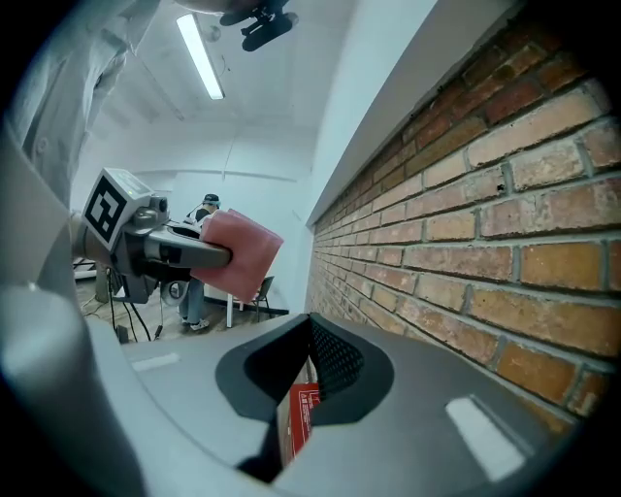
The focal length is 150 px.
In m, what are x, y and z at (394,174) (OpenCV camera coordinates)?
(0.261, -0.220, 0.399)

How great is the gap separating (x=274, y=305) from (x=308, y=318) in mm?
2258

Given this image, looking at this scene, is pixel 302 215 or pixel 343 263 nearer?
pixel 343 263

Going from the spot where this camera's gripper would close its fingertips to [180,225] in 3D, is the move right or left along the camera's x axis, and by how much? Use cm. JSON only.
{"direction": "left", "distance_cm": 18.7}

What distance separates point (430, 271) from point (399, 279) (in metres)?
0.097

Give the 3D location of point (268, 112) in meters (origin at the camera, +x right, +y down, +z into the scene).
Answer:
(-0.758, -2.365, 2.045)

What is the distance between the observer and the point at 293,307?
2095 millimetres

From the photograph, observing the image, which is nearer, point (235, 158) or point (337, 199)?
point (337, 199)

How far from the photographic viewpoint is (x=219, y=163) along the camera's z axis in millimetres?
2113

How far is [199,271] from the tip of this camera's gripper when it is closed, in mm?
161

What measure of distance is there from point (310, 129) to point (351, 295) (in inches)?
113.99

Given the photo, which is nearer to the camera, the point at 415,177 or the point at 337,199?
the point at 415,177

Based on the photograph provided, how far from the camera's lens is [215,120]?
2108mm

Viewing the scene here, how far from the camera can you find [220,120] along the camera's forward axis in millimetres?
2121

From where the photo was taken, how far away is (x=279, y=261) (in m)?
2.139

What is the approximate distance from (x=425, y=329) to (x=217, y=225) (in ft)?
1.312

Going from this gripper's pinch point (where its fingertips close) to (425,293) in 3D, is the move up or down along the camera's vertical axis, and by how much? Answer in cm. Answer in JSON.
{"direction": "down", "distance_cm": 4.6}

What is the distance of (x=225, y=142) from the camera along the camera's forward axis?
213.2 centimetres

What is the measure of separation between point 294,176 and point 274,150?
608 millimetres

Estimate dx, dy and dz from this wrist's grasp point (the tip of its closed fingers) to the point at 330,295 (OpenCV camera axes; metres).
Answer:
(0.129, 0.266, 0.780)

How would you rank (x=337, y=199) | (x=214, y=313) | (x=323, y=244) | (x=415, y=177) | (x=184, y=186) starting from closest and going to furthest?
(x=415, y=177), (x=337, y=199), (x=323, y=244), (x=214, y=313), (x=184, y=186)

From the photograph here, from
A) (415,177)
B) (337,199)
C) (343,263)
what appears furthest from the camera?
(337,199)

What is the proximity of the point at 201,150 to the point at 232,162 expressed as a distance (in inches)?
30.68

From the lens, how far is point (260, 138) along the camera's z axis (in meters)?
2.201

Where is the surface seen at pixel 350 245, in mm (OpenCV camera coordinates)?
(193, 2, 697)

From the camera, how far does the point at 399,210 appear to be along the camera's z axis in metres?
0.370

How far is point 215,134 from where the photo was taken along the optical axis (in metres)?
2.116
